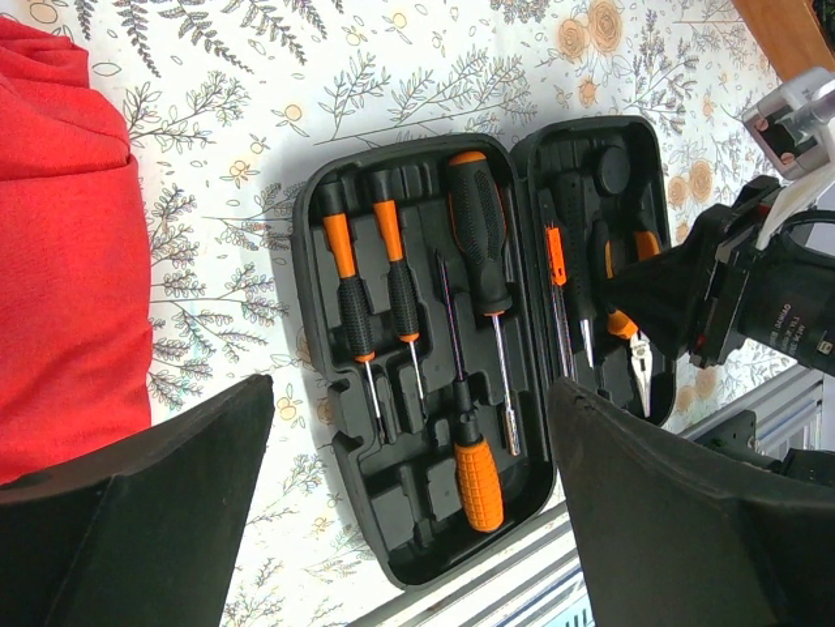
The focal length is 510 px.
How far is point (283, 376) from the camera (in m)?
0.273
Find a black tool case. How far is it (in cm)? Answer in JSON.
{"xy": [401, 486], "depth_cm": 29.5}
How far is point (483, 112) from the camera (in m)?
0.326
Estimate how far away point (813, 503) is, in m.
0.052
